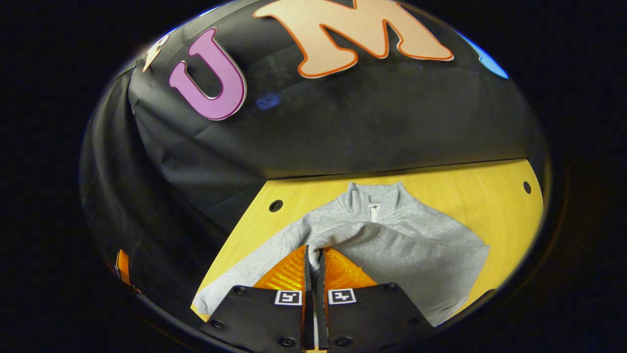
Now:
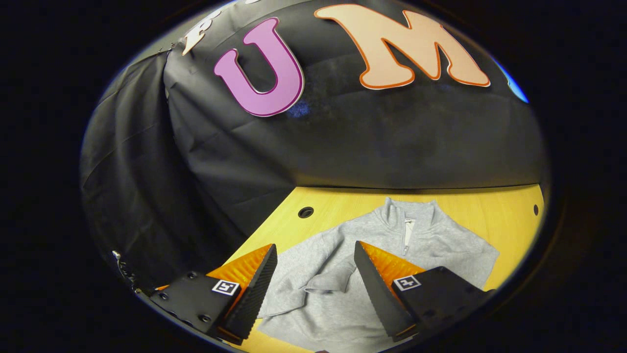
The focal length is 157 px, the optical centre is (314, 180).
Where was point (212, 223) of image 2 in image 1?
[197, 227]
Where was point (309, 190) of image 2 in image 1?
[278, 183]
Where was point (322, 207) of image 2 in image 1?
[290, 199]
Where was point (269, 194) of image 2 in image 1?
[241, 192]
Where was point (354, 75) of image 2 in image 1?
[293, 67]
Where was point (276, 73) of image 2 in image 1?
[220, 78]
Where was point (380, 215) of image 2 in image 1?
[343, 202]
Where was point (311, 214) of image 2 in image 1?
[281, 207]
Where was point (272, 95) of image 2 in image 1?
[221, 99]
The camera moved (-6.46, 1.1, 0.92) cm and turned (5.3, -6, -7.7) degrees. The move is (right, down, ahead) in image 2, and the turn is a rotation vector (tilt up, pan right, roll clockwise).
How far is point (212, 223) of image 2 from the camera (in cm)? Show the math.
In image 1: (197, 227)
Lens distortion: too large to triangulate
Estimated depth: about 69.2 cm
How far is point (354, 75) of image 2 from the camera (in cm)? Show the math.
In image 1: (293, 67)
Lens distortion: too large to triangulate
Estimated depth: about 26.0 cm
